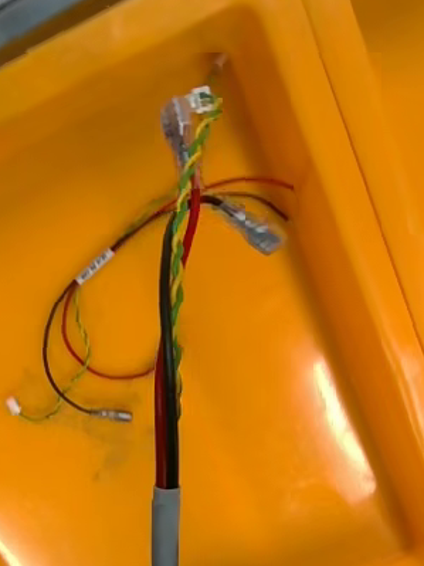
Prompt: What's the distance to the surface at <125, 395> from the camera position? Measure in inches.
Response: The surface at <125, 395> sits about 11.6 inches away.

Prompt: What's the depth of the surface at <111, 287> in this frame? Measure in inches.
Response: Looks like 11.0 inches.

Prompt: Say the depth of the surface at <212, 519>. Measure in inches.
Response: It's 12.5 inches away.

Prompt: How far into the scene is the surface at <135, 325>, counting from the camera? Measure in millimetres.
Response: Its depth is about 285 millimetres.

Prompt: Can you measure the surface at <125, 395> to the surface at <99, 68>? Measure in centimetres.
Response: About 16.5 centimetres.

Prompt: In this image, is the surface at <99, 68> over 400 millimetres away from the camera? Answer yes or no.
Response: No

